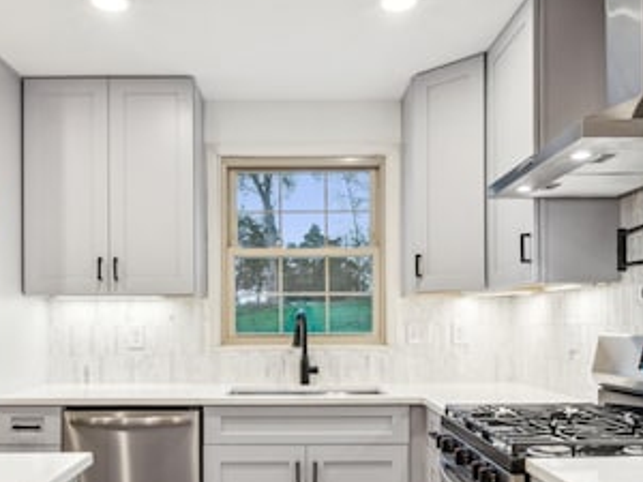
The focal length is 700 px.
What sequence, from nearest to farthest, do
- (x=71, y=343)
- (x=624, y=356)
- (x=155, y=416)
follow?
(x=624, y=356) < (x=155, y=416) < (x=71, y=343)

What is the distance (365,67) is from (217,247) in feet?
3.92

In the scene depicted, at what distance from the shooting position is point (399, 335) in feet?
12.2

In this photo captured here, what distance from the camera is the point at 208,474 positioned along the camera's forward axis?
9.89ft

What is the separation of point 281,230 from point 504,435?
7.36 ft

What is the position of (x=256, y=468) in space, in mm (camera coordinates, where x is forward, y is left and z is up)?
(3033, 297, -1027)

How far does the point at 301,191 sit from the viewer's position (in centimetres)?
393

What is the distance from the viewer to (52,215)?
3357mm

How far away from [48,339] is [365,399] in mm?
1745

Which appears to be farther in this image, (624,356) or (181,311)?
(181,311)

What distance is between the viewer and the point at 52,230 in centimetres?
335

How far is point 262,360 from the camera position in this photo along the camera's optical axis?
3.67 m

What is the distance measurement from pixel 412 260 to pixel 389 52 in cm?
96

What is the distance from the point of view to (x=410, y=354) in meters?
3.70

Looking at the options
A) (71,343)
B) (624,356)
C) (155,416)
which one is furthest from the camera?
(71,343)

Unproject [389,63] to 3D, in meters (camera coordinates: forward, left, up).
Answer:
(3.30, -0.30, 0.79)

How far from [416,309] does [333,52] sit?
1.40 metres

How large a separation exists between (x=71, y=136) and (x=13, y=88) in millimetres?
328

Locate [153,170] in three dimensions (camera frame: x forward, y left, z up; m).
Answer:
(3.41, 0.82, 0.33)

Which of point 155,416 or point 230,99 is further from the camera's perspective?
point 230,99

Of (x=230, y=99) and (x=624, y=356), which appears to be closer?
(x=624, y=356)

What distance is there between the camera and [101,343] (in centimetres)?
362

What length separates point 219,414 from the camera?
3.06 metres
